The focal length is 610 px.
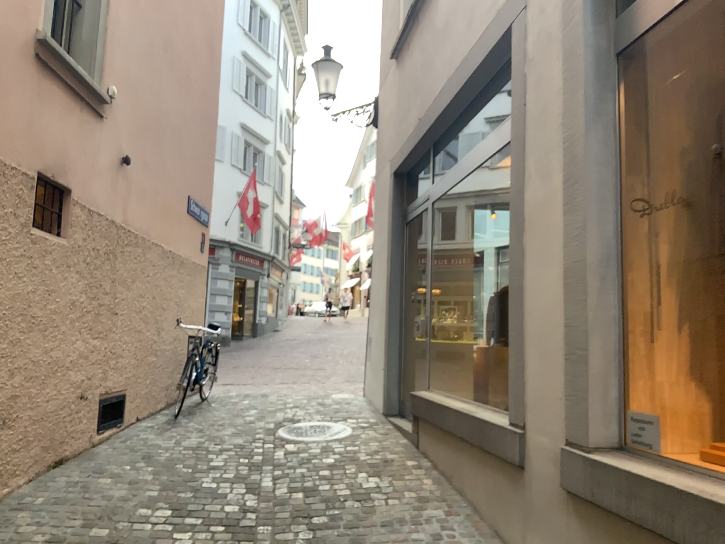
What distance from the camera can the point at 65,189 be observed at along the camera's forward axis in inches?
168

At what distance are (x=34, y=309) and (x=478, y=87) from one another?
338 centimetres

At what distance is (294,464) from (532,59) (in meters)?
3.21

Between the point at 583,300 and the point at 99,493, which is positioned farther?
the point at 99,493

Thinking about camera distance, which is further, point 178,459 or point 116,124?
point 116,124

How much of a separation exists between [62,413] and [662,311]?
3.89 meters

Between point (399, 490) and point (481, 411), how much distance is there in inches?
31.1

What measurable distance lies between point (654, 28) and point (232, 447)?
4.12m

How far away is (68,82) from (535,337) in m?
3.53

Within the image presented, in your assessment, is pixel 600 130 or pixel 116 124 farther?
pixel 116 124

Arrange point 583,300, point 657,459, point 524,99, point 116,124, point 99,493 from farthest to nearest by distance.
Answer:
point 116,124, point 99,493, point 524,99, point 583,300, point 657,459

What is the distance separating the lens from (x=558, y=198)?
9.44 feet

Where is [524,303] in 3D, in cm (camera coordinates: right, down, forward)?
(88, 16, 320)

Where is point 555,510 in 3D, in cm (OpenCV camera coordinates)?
(90, 108, 276)

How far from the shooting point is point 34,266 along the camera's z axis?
389 centimetres

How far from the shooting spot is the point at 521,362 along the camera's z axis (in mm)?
3195

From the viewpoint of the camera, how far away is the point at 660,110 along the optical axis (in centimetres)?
272

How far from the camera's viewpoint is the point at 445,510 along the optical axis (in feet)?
12.0

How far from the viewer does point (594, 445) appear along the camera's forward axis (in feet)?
8.27

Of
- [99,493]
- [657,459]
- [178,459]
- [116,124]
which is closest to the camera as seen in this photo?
[657,459]

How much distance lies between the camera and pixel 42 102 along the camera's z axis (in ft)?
13.0

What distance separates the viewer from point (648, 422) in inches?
96.3

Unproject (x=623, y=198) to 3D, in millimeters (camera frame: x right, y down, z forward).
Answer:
(1160, -322, 2643)
